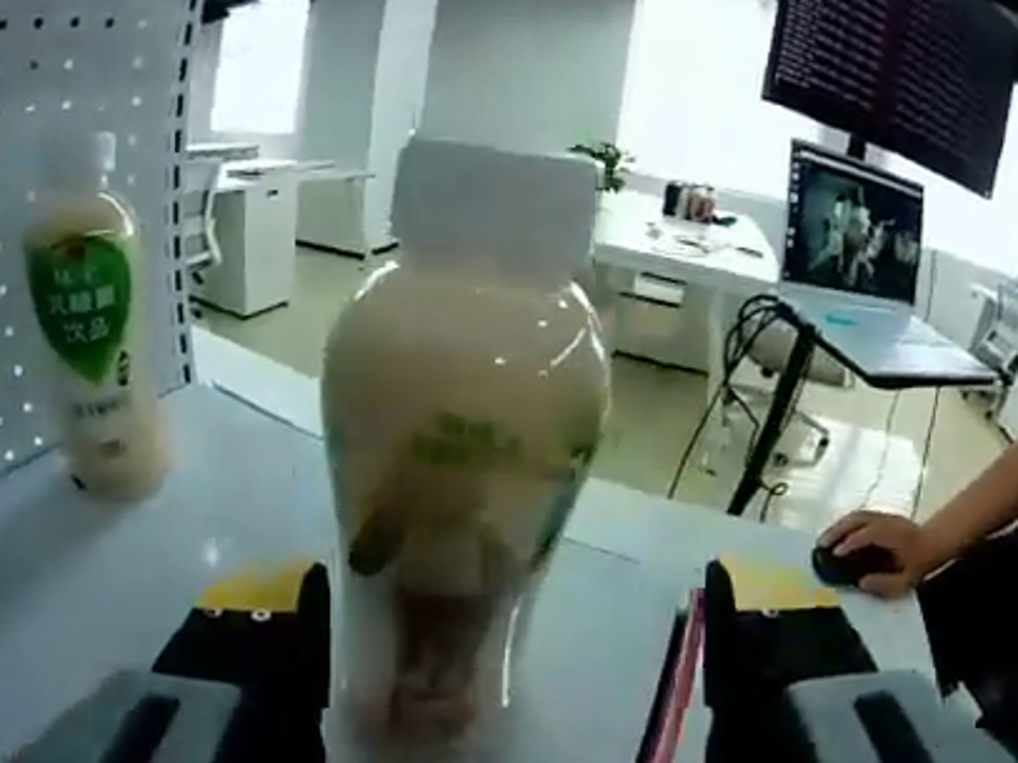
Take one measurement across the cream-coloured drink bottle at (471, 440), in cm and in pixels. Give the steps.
Real size ~ 5.3 cm
Edges: (326, 440), (599, 440)
Size in the image = 599 - 326 = 273 px
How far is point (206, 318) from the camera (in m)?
2.59
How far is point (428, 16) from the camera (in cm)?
383.0
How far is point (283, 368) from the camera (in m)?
0.69
